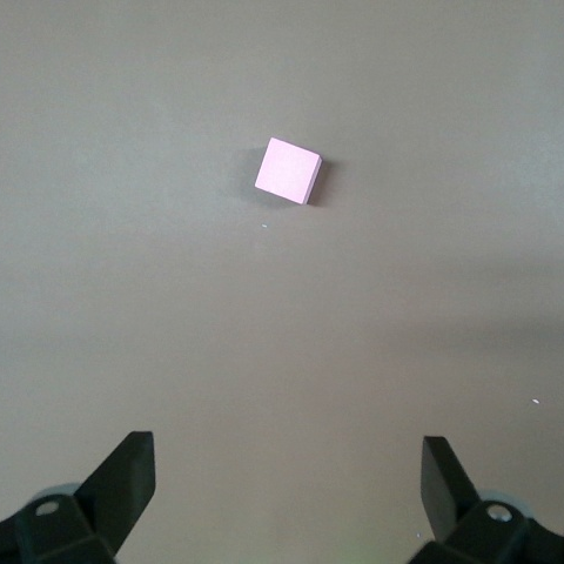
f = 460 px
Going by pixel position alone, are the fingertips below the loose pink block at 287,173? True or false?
true

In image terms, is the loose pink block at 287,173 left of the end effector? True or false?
true

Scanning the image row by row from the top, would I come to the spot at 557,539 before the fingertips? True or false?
false

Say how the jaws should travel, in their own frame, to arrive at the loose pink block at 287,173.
left by 2.5 cm / up by 16.1 cm / forward by 37.8 cm

